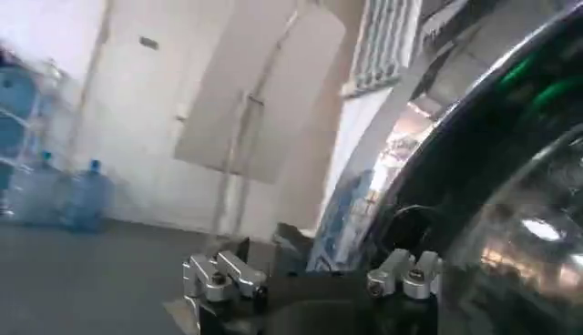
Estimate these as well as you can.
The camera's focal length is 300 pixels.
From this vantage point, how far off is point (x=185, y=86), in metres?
2.766 metres
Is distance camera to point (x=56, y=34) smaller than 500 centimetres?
yes
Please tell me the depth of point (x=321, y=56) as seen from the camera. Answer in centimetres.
138.8 centimetres
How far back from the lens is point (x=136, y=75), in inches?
101.4 inches
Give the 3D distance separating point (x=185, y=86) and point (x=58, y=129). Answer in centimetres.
106.8 centimetres
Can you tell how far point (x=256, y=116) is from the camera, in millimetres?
1319 millimetres
